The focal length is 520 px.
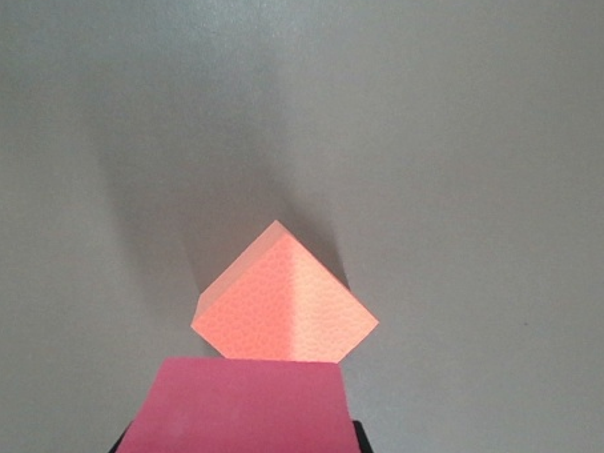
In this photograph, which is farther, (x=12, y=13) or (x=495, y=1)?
(x=495, y=1)

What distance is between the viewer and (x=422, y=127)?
28.8cm

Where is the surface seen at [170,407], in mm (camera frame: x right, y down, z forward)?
(-35, 48, 133)

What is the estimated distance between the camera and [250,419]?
0.422 feet

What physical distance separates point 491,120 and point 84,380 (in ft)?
0.880

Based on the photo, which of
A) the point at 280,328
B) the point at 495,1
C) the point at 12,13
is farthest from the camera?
the point at 495,1

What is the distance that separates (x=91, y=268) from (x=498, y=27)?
254mm

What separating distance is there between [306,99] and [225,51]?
49 millimetres

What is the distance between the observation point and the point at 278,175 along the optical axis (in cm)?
28.1

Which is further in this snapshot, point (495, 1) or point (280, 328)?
point (495, 1)

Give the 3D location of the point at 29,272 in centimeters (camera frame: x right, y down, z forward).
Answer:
(-14.7, 2.5, 27.0)

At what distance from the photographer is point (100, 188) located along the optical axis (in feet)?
0.889

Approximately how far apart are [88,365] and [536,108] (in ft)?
0.940

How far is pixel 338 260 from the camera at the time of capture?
289mm

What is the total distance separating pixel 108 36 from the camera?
0.871 ft

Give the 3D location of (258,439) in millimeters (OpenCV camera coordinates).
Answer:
(-10, 51, 120)

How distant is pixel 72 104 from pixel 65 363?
0.140 meters

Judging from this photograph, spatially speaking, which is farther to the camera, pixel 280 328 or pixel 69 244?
pixel 69 244

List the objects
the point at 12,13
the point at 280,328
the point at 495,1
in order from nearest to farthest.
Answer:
the point at 280,328 < the point at 12,13 < the point at 495,1

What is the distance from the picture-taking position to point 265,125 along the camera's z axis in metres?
0.278

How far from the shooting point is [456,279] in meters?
0.298

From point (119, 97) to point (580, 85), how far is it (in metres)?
0.249

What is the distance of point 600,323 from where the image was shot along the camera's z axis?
310 millimetres
